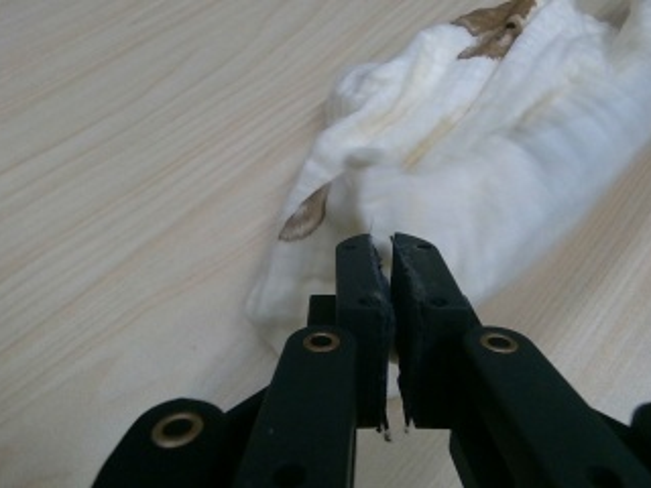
Looking through the camera, point [330, 397] is about 6.0 cm away.
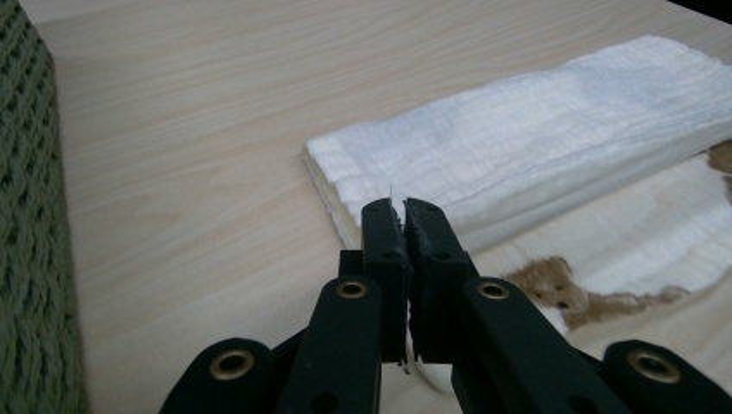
Looking through the camera, point [480, 387] is about 6.6 cm away.
